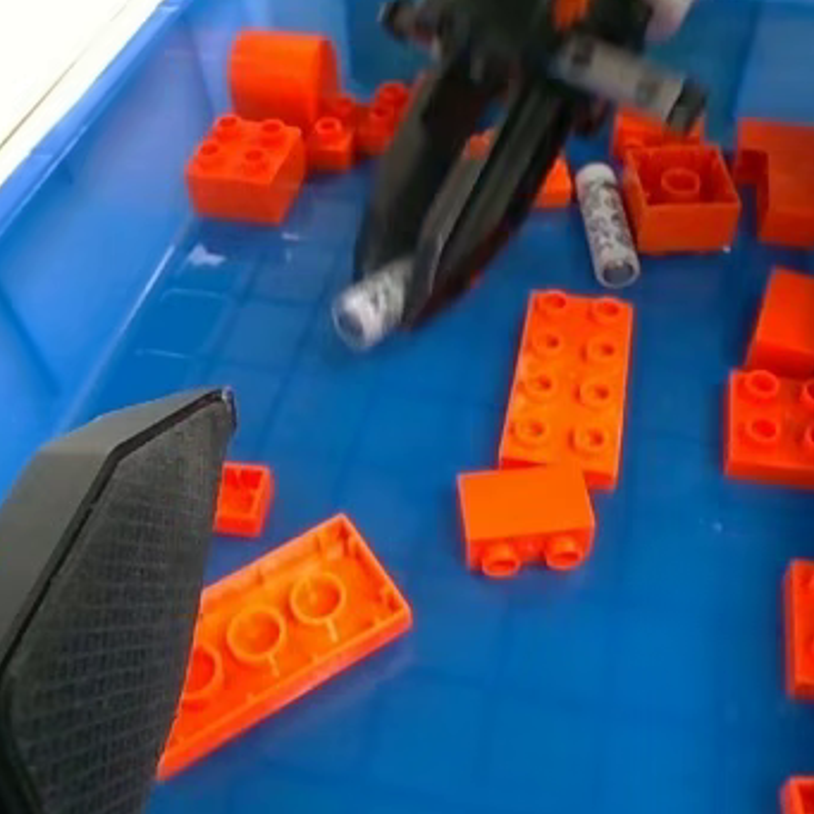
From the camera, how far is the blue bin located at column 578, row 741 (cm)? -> 20.2
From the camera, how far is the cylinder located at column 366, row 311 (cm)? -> 25.1
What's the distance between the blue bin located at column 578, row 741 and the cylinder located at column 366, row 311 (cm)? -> 11.8
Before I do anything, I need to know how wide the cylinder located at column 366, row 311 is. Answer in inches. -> 0.8
